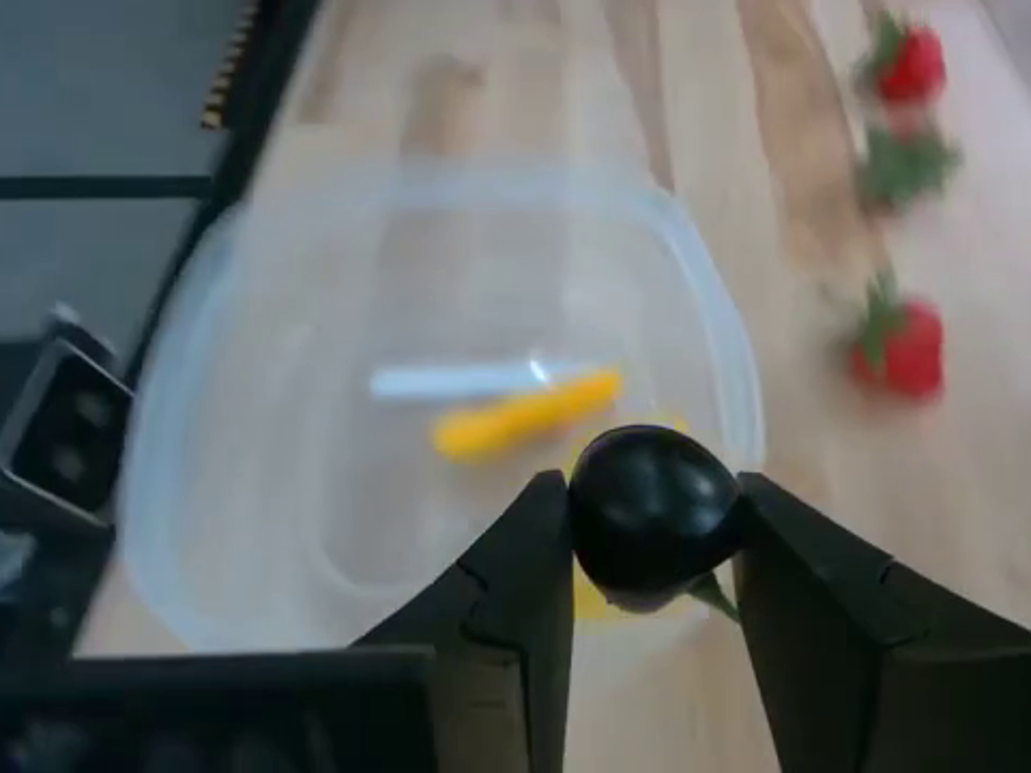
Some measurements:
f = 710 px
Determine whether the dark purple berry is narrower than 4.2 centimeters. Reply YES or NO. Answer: YES
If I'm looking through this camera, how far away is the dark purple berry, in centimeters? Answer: about 9.4 centimeters
